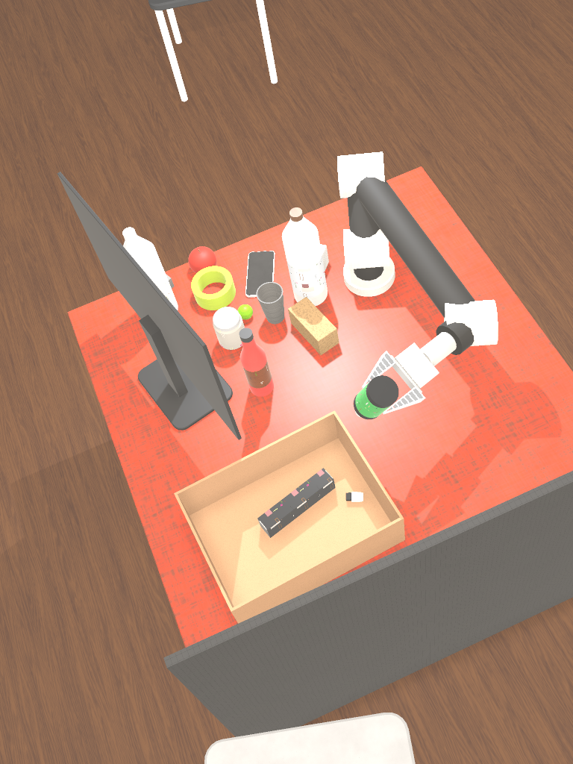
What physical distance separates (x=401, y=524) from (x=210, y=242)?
5.598ft

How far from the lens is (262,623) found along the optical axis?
1622 mm

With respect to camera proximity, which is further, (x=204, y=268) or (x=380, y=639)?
(x=204, y=268)

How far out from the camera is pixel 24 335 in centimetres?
316.0

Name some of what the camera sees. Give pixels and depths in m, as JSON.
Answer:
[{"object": "phone", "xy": [259, 271], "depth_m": 2.381}, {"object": "bottle", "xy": [255, 365], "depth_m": 2.065}]

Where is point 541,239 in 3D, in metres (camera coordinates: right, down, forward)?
(0.878, -0.490, 3.071)

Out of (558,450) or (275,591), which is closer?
(275,591)

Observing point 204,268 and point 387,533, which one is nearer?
point 387,533

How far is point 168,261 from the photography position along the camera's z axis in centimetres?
325.0

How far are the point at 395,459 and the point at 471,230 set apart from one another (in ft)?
4.460

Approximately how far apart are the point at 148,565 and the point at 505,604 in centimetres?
104.7

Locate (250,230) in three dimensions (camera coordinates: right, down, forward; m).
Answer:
(-0.133, -0.558, 3.276)

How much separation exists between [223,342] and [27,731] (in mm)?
1204

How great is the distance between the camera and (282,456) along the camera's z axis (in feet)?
6.666

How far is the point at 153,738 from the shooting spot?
2.378 meters

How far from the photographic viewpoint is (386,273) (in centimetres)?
228.5

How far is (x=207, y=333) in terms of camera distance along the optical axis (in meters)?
2.307

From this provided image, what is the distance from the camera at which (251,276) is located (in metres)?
2.375
